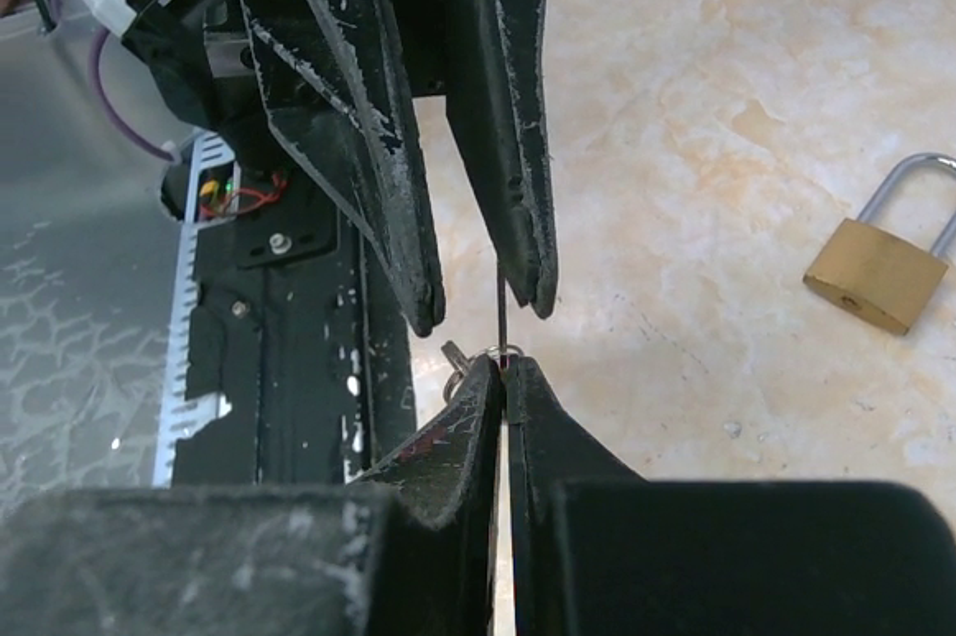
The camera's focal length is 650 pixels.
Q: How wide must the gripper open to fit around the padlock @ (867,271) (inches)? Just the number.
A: 2.1
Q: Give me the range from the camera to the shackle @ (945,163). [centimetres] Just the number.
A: 36.9
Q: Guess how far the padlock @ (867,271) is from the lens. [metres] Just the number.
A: 0.332
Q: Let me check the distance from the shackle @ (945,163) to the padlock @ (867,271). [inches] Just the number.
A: 3.9
